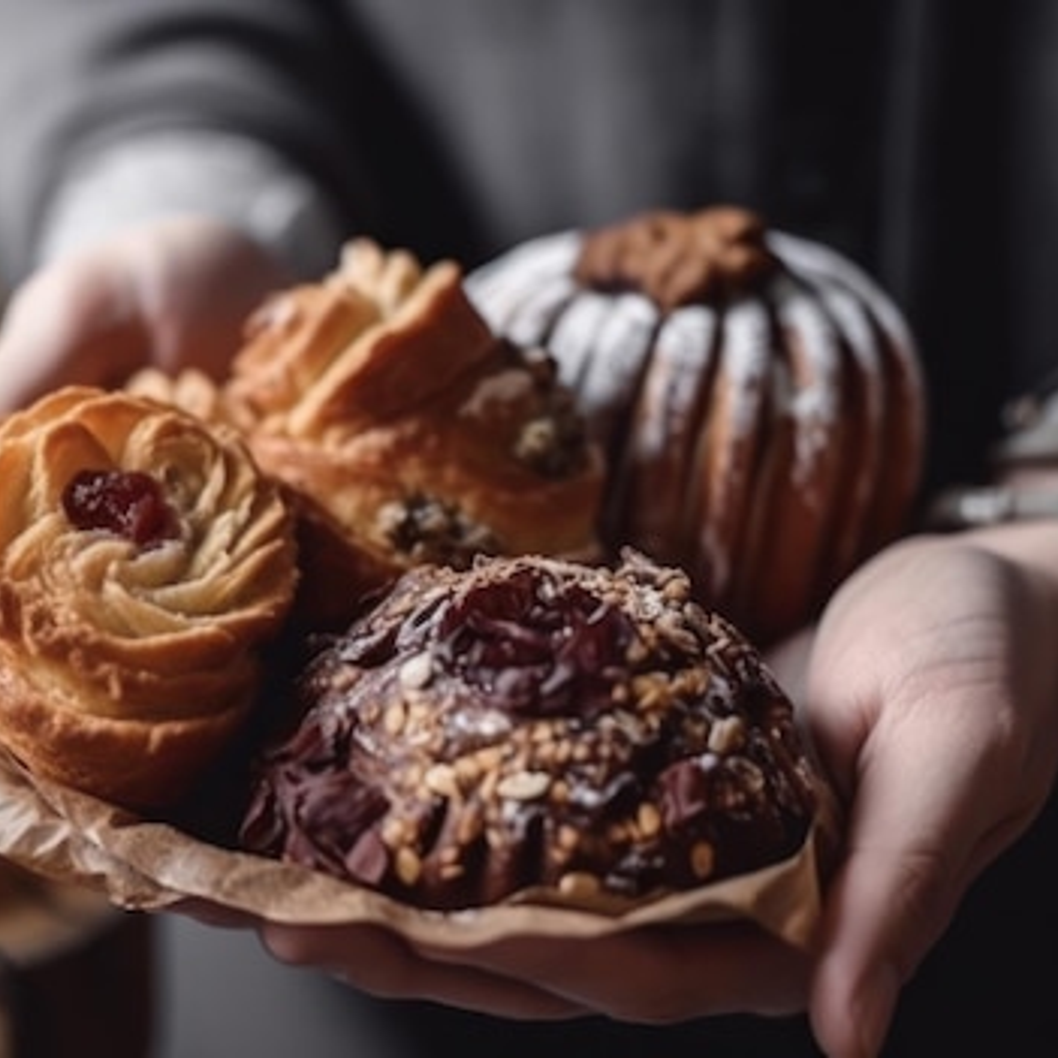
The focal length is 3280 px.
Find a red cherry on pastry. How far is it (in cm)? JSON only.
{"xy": [122, 504], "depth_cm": 68.4}
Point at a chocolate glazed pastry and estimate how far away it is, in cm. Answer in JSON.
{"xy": [538, 746], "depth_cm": 64.1}
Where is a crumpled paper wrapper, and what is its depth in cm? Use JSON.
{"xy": [212, 812], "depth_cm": 68.7}
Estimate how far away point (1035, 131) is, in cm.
93.6
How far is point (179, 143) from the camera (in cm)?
99.6
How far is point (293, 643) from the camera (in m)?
0.71
